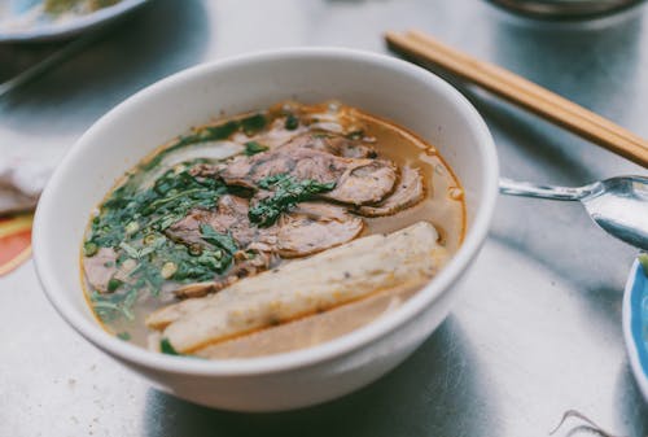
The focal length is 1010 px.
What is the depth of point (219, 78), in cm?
45.8
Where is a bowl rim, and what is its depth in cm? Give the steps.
Position in the image: (301, 354)
Endpoints: (44, 292), (495, 167)
Apparent span = √((495 − 44)² + (292 − 167)²) = 468 px
Physical span ≈ 16.0 cm
Distance = focal length × physical span ÷ apparent span = 1010 × 16.0 ÷ 468 = 34.5 cm
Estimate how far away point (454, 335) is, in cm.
42.3
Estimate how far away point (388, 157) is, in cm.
44.7
